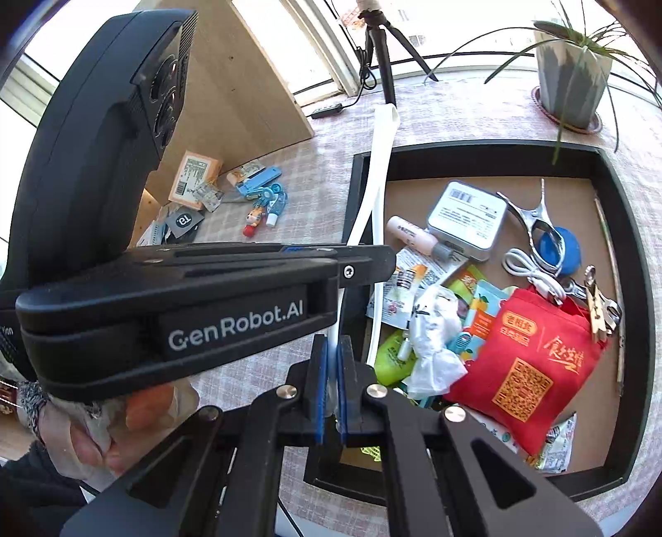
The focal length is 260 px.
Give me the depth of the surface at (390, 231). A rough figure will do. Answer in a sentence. The surface at (390, 231) lies at roughly 10 inches from the camera.
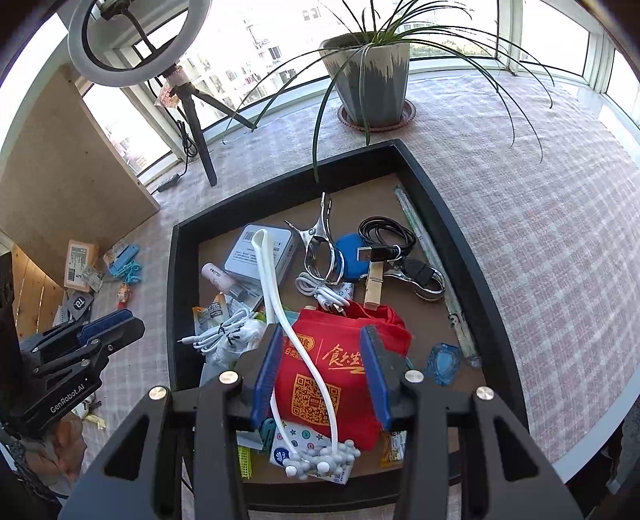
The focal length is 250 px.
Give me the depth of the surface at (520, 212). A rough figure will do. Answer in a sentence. The surface at (520, 212) lies at roughly 9 inches from the camera.
